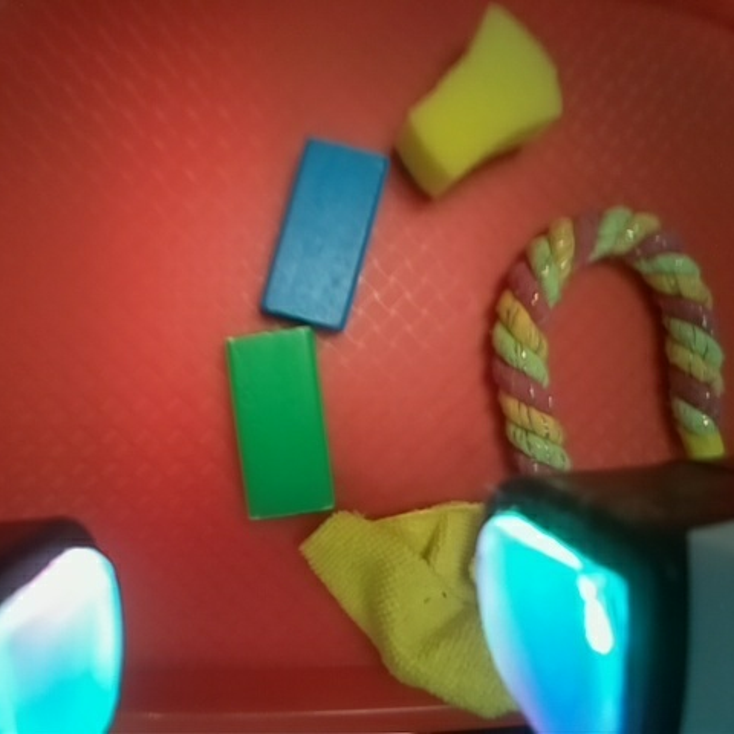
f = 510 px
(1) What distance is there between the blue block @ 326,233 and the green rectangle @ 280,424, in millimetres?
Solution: 63 millimetres.
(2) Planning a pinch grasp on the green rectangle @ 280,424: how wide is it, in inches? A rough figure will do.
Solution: 1 inch.
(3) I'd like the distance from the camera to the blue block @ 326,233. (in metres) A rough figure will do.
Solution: 0.16 metres.
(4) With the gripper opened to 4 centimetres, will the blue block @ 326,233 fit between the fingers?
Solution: Yes.
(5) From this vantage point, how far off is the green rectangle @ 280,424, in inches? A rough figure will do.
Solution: 6 inches.
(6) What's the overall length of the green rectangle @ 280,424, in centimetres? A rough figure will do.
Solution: 6 centimetres.
